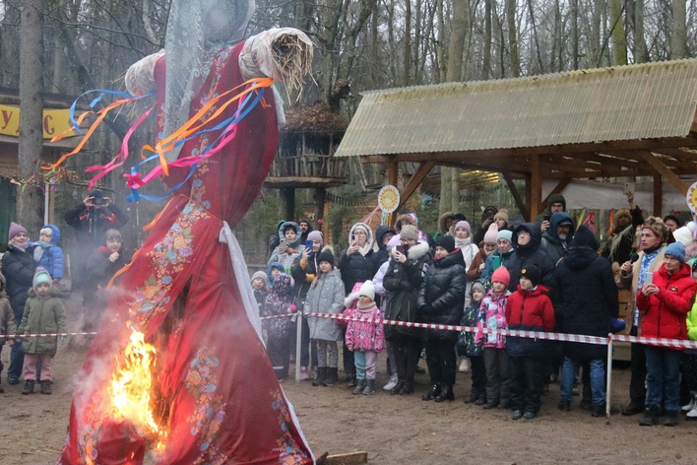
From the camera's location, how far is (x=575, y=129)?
11.7 m

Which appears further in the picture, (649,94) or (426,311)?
(649,94)

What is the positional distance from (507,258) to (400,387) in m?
1.82

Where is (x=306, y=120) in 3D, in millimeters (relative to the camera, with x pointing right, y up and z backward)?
(-733, 1972, -16515)

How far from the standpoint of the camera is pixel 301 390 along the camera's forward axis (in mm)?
9939

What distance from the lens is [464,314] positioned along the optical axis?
9502mm

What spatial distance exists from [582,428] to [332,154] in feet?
31.4

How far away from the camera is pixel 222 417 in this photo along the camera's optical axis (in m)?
4.62

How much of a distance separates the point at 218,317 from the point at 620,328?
5.24 meters

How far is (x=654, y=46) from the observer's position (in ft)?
92.9

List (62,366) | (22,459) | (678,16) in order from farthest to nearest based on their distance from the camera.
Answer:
(678,16), (62,366), (22,459)

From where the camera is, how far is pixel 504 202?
29.2 meters

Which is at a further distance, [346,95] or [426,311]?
[346,95]

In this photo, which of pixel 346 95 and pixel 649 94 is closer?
pixel 649 94

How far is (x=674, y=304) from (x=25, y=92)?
8.70 meters

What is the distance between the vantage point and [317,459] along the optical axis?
5700 mm

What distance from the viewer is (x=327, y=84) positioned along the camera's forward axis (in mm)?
19157

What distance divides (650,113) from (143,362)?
7.97 metres

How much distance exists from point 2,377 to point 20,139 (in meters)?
3.39

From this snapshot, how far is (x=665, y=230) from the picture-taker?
366 inches

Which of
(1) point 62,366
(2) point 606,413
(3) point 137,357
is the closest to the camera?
(3) point 137,357

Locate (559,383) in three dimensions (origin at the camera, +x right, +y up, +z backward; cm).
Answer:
(228, -163, -1008)

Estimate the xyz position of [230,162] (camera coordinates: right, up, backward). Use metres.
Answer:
(-0.61, 0.37, -4.92)
